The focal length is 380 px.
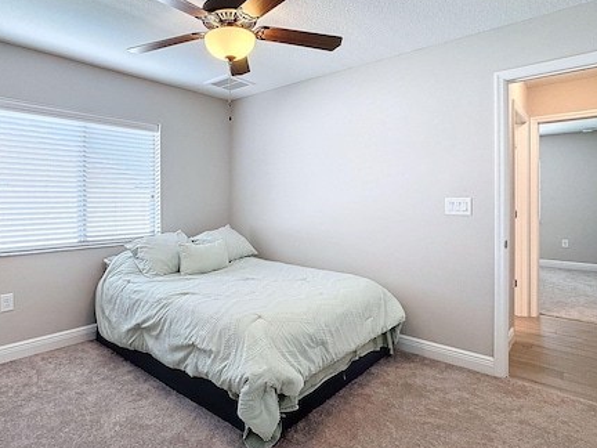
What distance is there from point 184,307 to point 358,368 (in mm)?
1300

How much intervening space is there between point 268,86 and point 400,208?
190 centimetres

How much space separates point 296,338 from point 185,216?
7.77 ft

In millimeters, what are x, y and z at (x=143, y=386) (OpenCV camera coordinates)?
(-1065, 1096, 2539)

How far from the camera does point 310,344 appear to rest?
2.24 m

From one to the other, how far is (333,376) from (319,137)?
7.24ft

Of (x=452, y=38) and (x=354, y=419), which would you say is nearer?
(x=354, y=419)

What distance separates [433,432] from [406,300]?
4.04ft

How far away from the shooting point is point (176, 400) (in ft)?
7.83

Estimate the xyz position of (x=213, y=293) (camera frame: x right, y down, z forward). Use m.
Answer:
(-0.60, 0.48, 2.62)

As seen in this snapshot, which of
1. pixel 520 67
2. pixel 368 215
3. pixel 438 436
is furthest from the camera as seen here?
pixel 368 215

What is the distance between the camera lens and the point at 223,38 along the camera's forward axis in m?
1.81

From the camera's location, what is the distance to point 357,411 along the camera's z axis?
2369 millimetres

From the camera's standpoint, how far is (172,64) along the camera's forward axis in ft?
10.5

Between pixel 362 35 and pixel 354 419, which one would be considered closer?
pixel 354 419

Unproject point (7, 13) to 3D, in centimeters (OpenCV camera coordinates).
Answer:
(-189, -137, 219)

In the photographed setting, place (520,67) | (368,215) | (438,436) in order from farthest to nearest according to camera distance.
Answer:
1. (368,215)
2. (520,67)
3. (438,436)

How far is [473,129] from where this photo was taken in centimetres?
295

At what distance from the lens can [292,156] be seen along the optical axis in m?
3.98

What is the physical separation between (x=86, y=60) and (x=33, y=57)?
401 millimetres

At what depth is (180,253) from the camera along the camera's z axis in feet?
10.6

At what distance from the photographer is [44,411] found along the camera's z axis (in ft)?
7.10

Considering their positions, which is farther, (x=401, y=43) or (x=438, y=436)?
(x=401, y=43)
